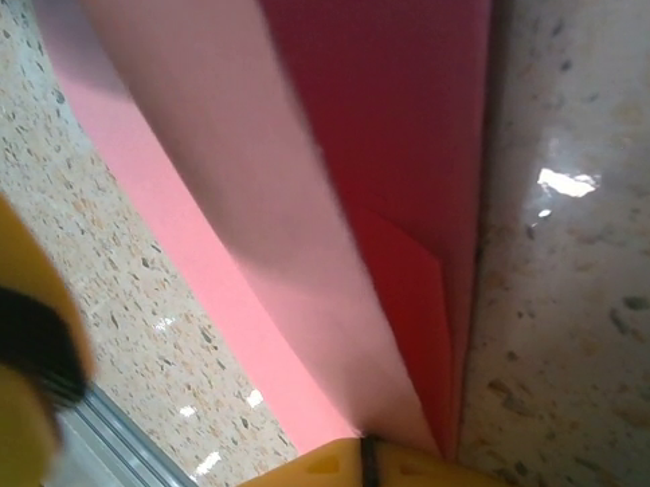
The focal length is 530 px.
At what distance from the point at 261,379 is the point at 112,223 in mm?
55

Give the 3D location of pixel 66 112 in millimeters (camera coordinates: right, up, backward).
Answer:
(-56, 28, -120)

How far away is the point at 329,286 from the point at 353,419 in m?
0.03

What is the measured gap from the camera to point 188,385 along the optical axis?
0.14 meters

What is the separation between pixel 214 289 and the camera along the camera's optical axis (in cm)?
10.5

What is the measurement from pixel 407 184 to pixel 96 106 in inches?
2.92

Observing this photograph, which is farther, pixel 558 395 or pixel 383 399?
pixel 383 399

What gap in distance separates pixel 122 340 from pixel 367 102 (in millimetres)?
139

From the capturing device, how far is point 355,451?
0.08 metres

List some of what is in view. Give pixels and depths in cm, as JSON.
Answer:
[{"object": "paper", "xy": [379, 121], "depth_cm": 5.7}, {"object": "table", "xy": [609, 281], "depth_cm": 4.8}]

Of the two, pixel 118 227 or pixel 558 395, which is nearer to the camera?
pixel 558 395

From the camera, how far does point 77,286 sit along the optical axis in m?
0.18

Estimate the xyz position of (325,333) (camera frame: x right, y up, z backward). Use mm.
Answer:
(0, -14, -82)

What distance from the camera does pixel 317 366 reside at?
0.292ft

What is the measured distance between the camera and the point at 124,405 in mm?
210

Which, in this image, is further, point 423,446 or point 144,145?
point 144,145

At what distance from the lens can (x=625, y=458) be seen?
2.15 inches

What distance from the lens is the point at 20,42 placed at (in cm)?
12.1
